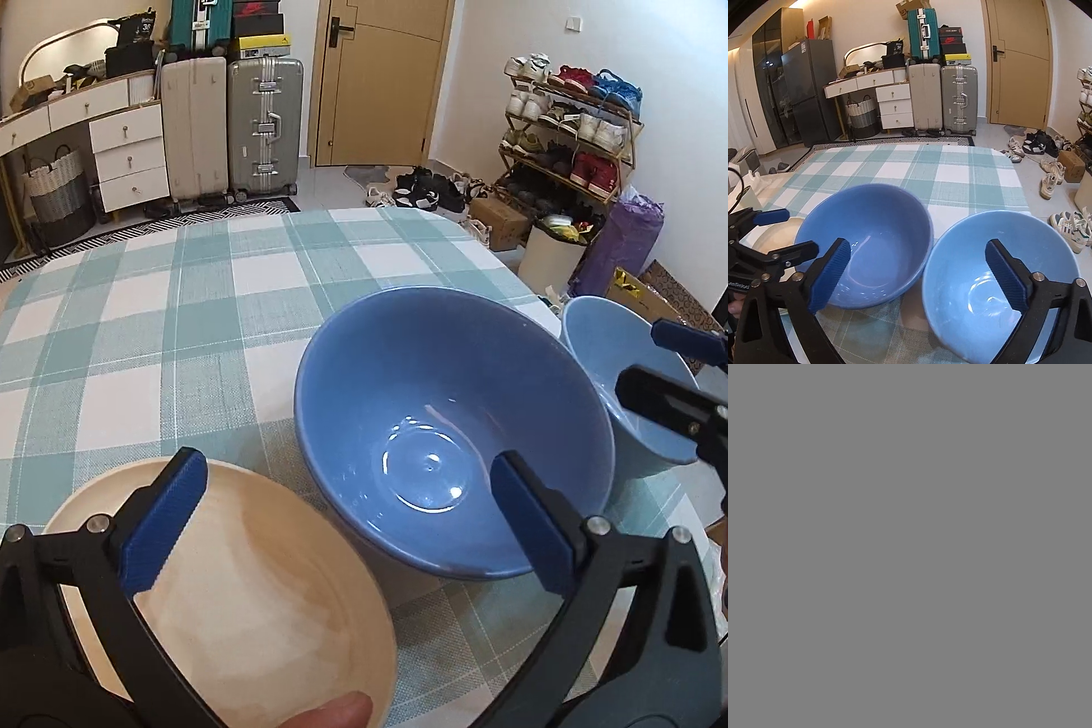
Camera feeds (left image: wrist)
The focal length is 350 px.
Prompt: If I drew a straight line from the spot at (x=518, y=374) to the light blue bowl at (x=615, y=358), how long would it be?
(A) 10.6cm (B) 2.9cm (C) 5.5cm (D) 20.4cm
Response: D

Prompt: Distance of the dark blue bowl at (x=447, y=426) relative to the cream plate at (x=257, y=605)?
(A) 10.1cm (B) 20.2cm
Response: B

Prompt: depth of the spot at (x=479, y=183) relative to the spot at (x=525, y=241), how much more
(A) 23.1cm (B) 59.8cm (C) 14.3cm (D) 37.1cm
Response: D

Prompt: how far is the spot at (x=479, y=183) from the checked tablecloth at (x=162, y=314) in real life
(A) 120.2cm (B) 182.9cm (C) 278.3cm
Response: C

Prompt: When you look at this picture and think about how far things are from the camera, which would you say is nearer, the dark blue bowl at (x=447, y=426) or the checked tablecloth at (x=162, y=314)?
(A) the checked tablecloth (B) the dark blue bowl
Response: B

